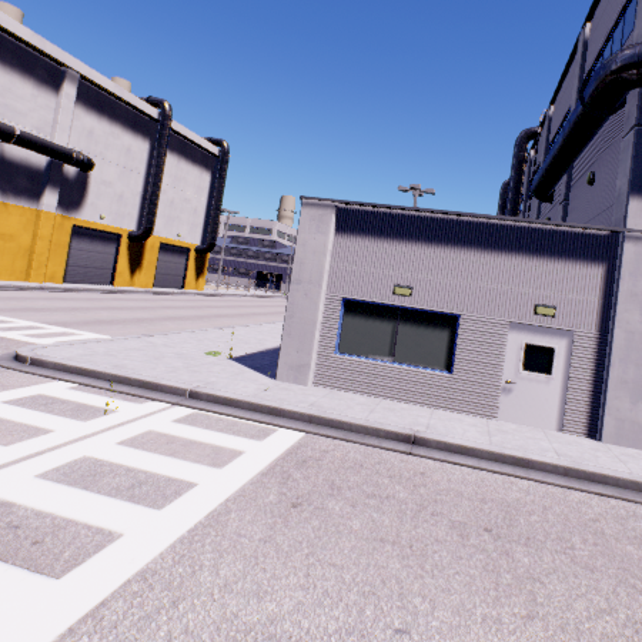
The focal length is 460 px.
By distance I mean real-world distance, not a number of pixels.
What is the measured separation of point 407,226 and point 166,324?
15024 millimetres

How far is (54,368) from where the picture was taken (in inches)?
463

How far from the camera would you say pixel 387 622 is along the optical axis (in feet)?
14.7

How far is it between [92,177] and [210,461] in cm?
3541

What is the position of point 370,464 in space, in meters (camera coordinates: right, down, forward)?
(0.91, 2.42, 8.18)

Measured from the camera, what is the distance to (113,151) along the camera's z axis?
37708 mm

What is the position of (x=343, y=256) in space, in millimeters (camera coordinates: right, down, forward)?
(642, -1779, 12054)

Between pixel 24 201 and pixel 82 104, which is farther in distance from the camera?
pixel 82 104

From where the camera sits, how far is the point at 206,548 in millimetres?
5379

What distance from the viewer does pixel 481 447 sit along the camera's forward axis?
881 centimetres

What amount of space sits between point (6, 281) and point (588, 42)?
116 ft

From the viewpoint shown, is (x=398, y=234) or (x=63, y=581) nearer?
(x=63, y=581)

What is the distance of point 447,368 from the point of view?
11.5 metres

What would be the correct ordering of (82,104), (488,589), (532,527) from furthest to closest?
(82,104) > (532,527) > (488,589)

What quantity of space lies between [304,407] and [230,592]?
554 cm

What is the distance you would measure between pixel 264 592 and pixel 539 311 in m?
8.53

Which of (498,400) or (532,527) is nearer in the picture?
(532,527)

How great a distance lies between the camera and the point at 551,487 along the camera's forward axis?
26.2ft

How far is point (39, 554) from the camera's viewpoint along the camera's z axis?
5071 millimetres

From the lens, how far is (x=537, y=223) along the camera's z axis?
10363 mm

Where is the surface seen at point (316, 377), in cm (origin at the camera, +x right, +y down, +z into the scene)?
(-5, 141, 1242)

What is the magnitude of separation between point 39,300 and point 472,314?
78.2 feet

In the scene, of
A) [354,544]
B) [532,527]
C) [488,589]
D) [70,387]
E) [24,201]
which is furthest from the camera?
[24,201]
